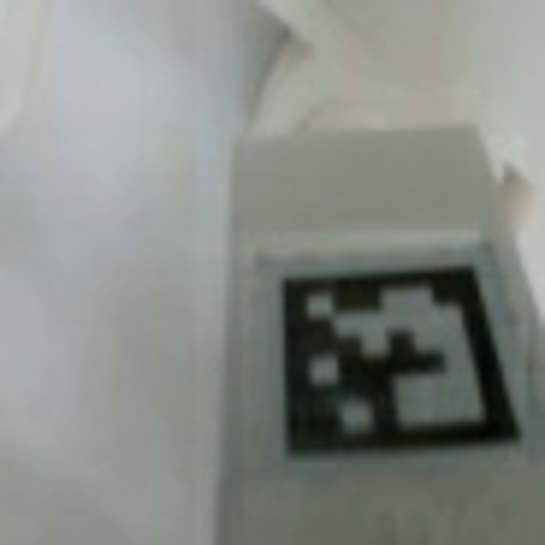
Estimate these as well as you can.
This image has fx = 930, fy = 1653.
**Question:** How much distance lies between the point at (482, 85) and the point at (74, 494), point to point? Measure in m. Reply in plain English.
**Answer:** Straight-line distance, the point at (482, 85) to the point at (74, 494): 0.087 m.

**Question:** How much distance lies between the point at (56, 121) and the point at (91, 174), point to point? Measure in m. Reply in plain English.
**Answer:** Straight-line distance, the point at (56, 121) to the point at (91, 174): 0.007 m.

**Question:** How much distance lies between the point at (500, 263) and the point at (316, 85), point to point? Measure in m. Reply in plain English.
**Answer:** Straight-line distance, the point at (500, 263) to the point at (316, 85): 0.051 m.

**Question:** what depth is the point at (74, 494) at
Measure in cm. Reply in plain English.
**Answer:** From where the picture was taken, the point at (74, 494) is about 17.0 cm away.

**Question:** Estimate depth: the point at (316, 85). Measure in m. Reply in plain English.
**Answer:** In this image, the depth of the point at (316, 85) is roughly 0.139 m.

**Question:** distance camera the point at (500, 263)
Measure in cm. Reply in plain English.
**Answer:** The depth of the point at (500, 263) is 9.4 cm.

